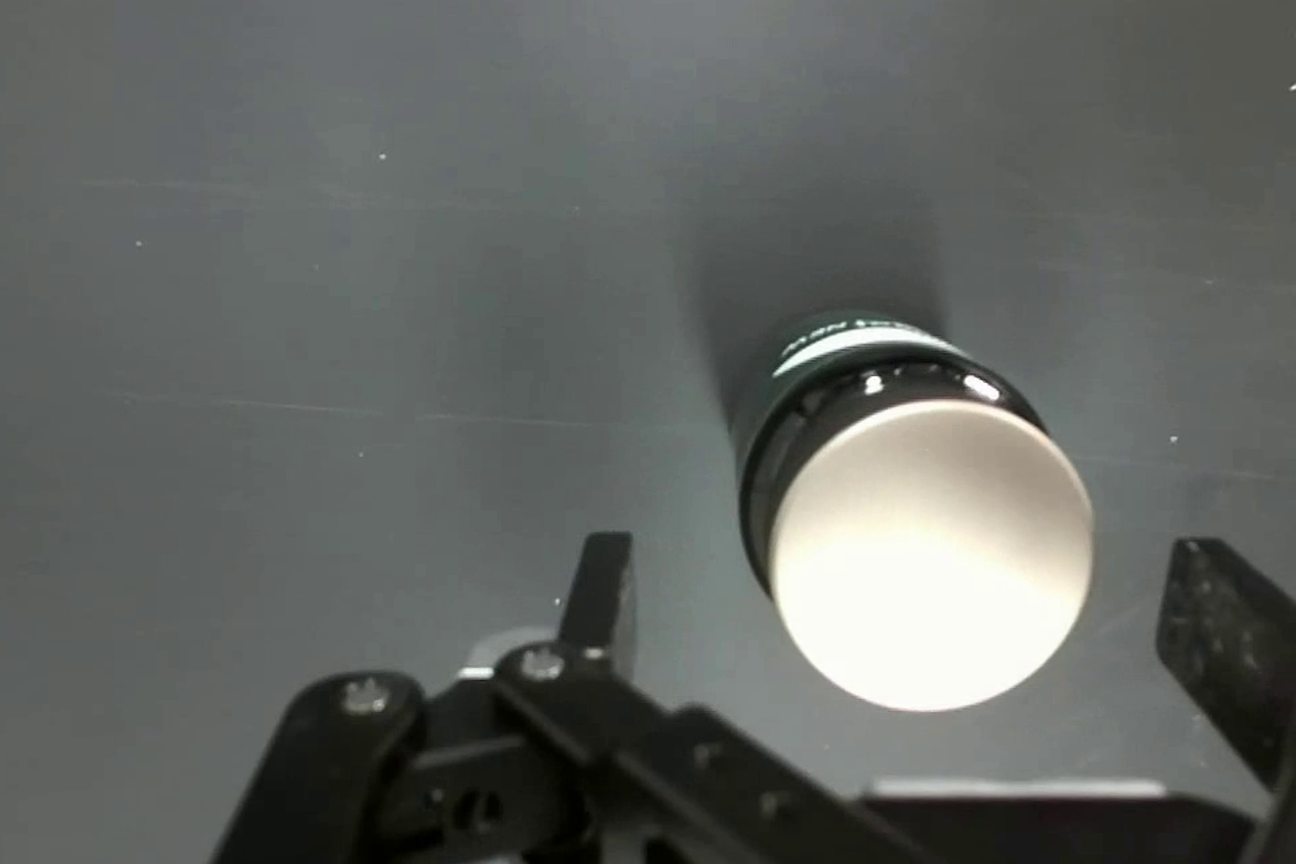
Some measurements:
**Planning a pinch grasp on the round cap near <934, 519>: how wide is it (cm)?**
5.4 centimeters

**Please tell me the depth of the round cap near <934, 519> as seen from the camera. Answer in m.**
0.164 meters

